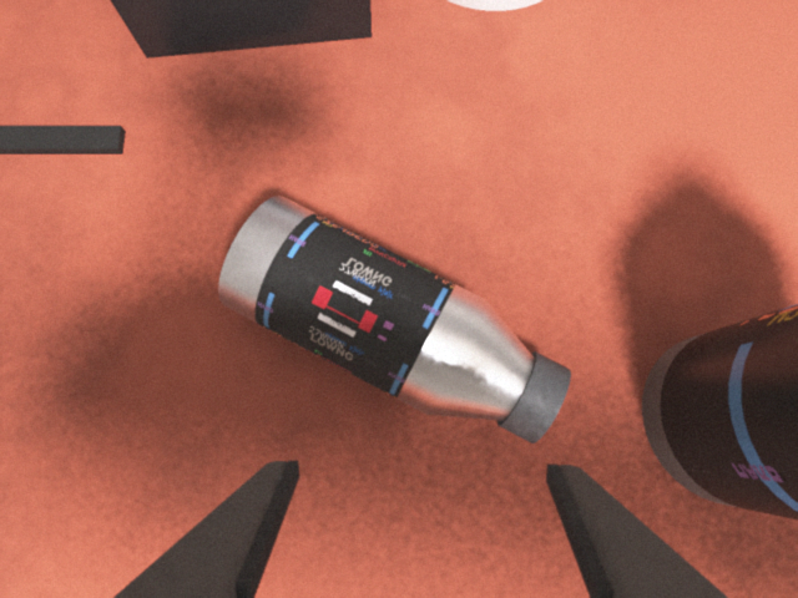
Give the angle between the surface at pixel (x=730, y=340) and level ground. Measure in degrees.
approx. 90 deg
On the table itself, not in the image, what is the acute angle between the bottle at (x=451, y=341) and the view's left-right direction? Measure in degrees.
approx. 28 deg
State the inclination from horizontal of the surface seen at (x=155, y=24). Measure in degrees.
approx. 90 deg
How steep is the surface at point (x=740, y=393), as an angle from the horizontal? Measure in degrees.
approx. 90 deg
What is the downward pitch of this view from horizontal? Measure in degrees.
approx. 76 deg
